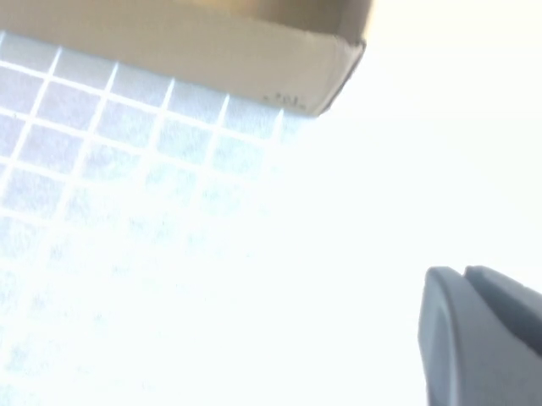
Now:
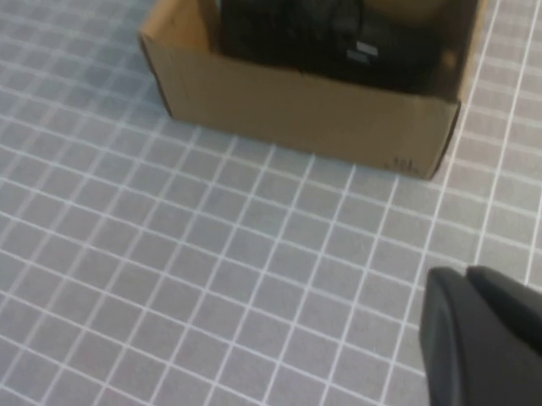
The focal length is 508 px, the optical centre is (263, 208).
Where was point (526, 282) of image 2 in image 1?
[415, 240]
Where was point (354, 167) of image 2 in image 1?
[227, 98]
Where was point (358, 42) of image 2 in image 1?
out of view
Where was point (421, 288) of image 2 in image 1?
[304, 254]
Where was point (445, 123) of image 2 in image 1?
[344, 64]
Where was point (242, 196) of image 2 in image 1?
[78, 139]
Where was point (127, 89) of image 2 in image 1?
out of view
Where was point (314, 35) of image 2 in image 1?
out of view
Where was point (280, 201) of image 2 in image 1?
[132, 145]
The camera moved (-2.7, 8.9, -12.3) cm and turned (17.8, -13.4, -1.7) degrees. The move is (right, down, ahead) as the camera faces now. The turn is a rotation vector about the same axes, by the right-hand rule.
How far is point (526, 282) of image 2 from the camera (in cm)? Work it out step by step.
Match in image 1: (415, 240)
Lens distortion: small
Corrected for the turn = (415, 240) rotated by (-17.8, 13.4, 1.7) degrees = (573, 429)
Disparity in y = 429 - 282 = 147 px
Pixels from centre = 429 - 208 = 221 px
Depth = (focal length × move down - pixels from centre × move ahead) / disparity = (508 × 8.9 - 221 × (-12.3)) / 147 = (4521.2 - (-2718.3)) / 147 = 7239.5 / 147 = 49.2 cm
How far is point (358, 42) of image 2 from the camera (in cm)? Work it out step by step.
Match in image 1: out of view, so can't triangulate
Depth by eye ≈ 58.4 cm
